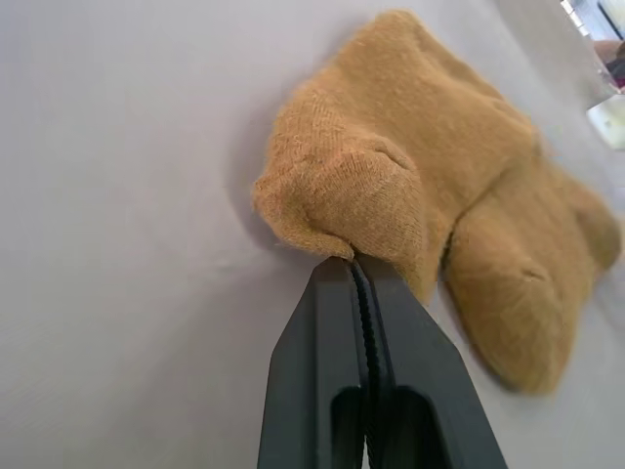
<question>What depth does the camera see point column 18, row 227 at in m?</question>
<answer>The camera is 0.071 m from point column 18, row 227.</answer>
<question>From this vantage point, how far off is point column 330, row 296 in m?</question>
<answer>The depth is 0.076 m.</answer>
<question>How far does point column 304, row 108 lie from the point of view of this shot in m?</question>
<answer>0.110 m or so.</answer>
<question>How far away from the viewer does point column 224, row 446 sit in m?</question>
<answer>I'd estimate 0.075 m.</answer>
